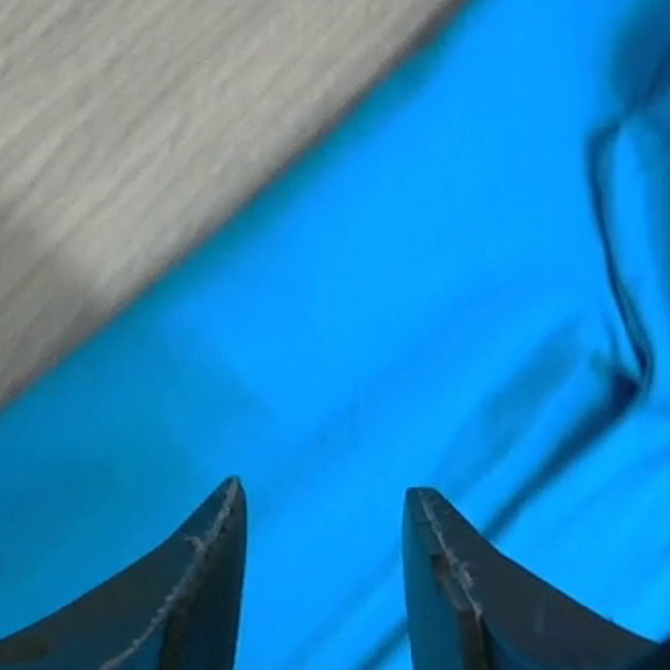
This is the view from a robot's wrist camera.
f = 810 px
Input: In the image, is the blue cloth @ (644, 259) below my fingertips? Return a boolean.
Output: false
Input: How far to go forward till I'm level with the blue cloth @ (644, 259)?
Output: approx. 3.8 in
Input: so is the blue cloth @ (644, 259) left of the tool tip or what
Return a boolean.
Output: false
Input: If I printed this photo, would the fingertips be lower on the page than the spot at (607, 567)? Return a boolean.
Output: false
